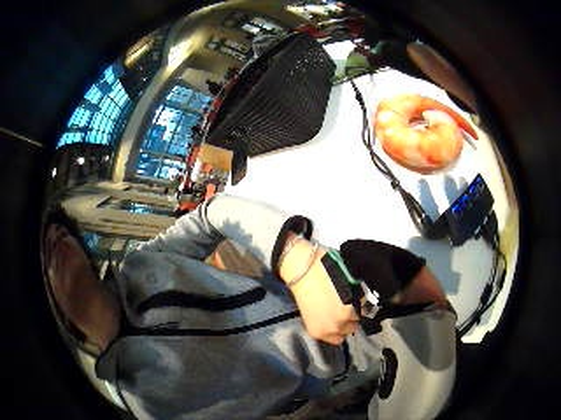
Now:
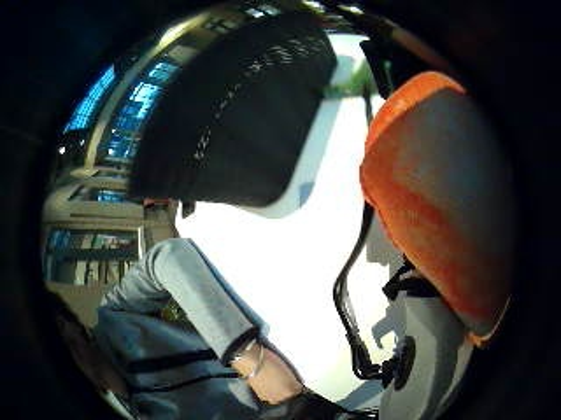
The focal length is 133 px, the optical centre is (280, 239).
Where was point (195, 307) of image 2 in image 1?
[253, 214]
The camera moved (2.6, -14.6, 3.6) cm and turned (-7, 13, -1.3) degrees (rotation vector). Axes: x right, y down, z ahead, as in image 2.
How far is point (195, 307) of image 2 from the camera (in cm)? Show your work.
In image 1: (253, 214)
Lens distortion: too large to triangulate
Depth by eye ≈ 13.8 cm
